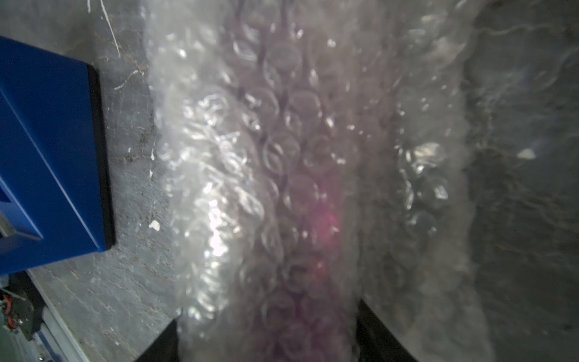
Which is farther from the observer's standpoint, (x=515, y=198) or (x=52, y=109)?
(x=52, y=109)

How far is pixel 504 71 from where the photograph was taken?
73 mm

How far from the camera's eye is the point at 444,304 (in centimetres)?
8.7

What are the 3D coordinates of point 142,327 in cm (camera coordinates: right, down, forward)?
(-12.3, 12.2, 18.1)

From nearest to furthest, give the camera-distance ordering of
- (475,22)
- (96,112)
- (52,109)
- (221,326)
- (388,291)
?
(221,326) < (475,22) < (388,291) < (52,109) < (96,112)

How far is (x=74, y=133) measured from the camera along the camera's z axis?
6.21 inches

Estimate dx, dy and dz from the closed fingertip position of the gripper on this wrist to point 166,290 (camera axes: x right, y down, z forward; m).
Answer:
(-0.091, 0.031, 0.067)

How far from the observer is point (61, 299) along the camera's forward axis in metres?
0.25

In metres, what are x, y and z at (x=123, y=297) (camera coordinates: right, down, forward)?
(-0.146, 0.102, 0.189)

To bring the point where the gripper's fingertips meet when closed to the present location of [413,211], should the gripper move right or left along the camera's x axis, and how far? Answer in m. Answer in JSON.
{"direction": "right", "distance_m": 0.058}

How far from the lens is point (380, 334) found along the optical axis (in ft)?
0.22

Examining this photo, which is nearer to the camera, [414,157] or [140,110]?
[414,157]

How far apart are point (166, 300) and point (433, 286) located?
0.593 feet

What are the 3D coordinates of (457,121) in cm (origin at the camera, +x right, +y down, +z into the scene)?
(7.0, -2.2, 8.0)

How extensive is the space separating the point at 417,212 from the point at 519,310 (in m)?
0.05

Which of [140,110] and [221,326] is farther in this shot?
[140,110]

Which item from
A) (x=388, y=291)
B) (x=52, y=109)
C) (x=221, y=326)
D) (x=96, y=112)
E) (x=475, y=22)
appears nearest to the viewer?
(x=221, y=326)

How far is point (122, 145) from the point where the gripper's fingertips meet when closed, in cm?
16.6

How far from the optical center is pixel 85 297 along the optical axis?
22.1 centimetres

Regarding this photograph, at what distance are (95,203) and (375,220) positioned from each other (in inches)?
8.41

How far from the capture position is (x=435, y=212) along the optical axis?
0.280ft

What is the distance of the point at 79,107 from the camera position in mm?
160

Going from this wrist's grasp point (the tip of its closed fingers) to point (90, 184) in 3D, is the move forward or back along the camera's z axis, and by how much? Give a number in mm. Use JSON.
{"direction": "forward", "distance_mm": 72}

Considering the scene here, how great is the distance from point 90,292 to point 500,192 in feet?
1.09

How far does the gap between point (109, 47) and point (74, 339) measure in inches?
12.08

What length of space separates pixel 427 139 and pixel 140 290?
230mm

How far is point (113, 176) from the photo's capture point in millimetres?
176
